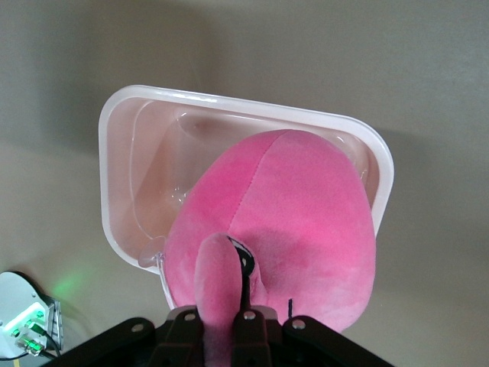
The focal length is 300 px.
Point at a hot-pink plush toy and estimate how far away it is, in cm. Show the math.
Pixel: (284, 193)
Edges: (164, 273), (370, 211)
Size in pixels = sqrt((370 - 164)^2 + (273 - 211)^2) = 215 px
Real size: about 13.5 cm
Distance = focal length * real size / size in pixels = 300 * 13.5 / 215 = 18.8 cm
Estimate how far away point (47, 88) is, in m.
0.531
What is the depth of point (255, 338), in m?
0.098
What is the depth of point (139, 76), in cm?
46.9
